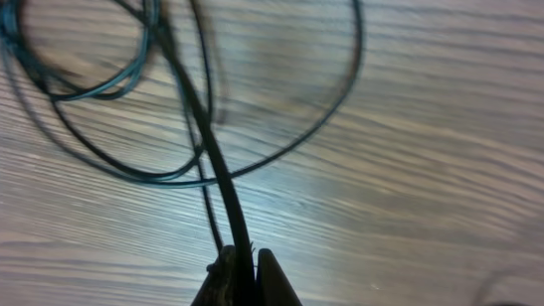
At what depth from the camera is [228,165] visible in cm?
23.1

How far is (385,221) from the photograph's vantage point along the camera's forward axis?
0.244 metres

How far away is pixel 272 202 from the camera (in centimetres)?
24.2

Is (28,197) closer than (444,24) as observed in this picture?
No

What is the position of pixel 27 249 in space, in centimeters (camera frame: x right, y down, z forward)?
(-21.7, 8.6, 27.4)

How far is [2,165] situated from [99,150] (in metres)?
0.085

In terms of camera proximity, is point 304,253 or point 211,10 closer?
point 211,10

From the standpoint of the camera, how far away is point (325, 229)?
0.250 m

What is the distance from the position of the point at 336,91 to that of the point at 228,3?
0.085m

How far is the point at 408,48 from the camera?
0.633ft

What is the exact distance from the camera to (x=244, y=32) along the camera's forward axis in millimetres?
193

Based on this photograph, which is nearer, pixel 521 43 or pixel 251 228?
pixel 521 43

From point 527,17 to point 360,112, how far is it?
0.102m

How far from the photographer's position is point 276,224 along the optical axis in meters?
0.250

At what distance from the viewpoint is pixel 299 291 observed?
278 millimetres

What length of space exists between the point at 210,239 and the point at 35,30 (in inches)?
7.54

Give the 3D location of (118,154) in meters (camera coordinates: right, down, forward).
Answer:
(-0.113, 0.001, 0.231)
